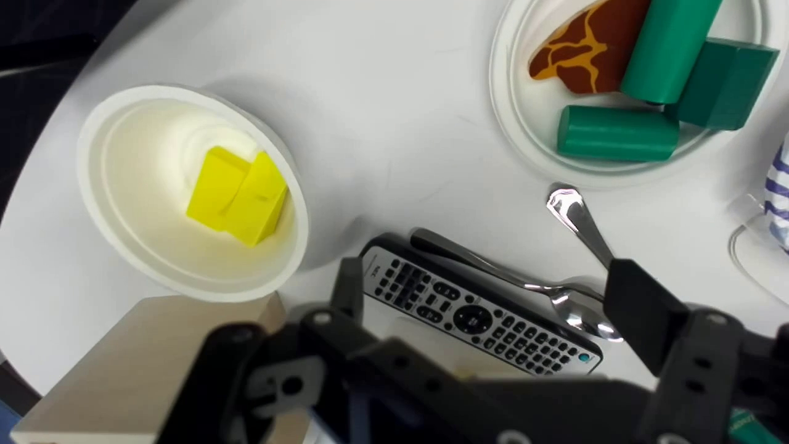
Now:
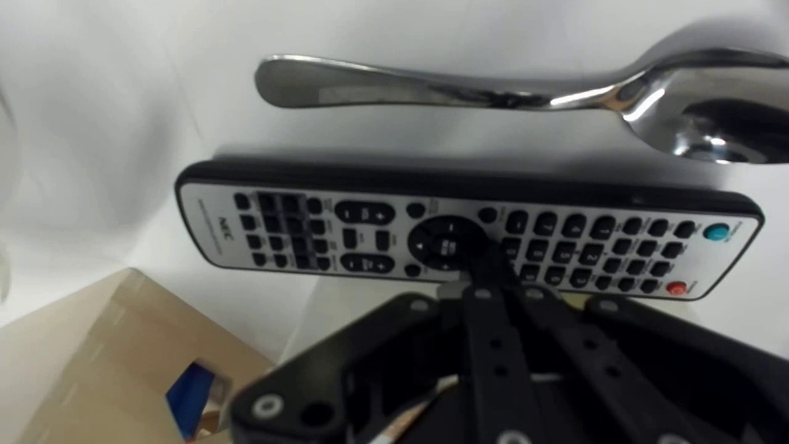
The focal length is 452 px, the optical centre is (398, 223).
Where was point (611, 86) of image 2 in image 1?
[550, 287]
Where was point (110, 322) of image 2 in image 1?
[272, 313]
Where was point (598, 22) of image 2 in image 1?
[551, 264]
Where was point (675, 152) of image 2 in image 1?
[567, 320]
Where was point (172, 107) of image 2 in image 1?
[372, 230]
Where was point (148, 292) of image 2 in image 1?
[287, 303]
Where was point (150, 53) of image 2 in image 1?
[379, 210]
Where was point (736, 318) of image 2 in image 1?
hidden
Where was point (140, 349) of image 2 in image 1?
hidden
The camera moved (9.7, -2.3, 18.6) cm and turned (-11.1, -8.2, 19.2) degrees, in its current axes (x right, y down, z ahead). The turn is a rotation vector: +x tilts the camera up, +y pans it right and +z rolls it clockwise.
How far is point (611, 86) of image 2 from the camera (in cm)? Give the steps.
Same point in image 1: (550, 287)
Lens distortion: small
With the camera's turn undone = (550, 287) rotated by (11.1, 8.2, -19.2) degrees = (624, 133)
Shift in y = 133 − 86 = 47 px
Pixels from centre = 133 − 223 = -90 px
Depth = (focal length × move down − pixels from centre × move ahead) / shift = (452 × (-2.3) − (-90) × 18.6) / 47 = (-1039.6 − (-1674)) / 47 = 634.4 / 47 = 13.5 cm
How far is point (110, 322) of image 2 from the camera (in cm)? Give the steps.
Same point in image 1: (272, 313)
Lens distortion: small
With the camera's turn undone = (272, 313) rotated by (11.1, 8.2, -19.2) degrees = (361, 249)
Shift in x = 361 − 110 = 251 px
Pixels from centre = 361 − 398 = -37 px
Depth = (focal length × move right − pixels from centre × move ahead) / shift = (452 × 9.7 − (-37) × 18.6) / 251 = (4384.4 − (-688.2)) / 251 = 5072.6 / 251 = 20.2 cm
